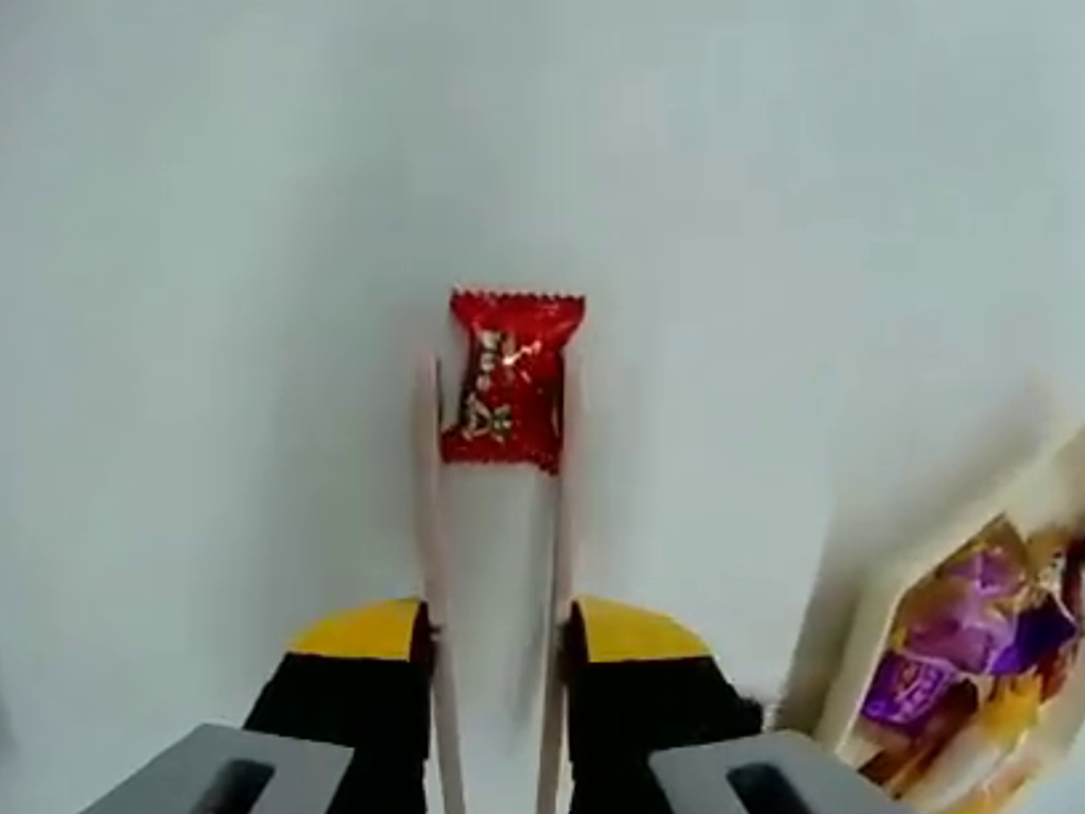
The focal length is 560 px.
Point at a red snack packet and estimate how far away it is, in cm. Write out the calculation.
Pixel: (519, 333)
Edge pixels: (507, 461), (518, 294)
Size in the image = sqrt((518 - 507)^2 + (461 - 294)^2) = 167 px
Real size: about 4.0 cm
Distance = focal length * real size / size in the image = 560 * 4.0 / 167 = 13.4 cm
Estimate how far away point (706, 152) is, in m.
0.141
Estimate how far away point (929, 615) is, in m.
0.102
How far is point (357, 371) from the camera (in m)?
0.138
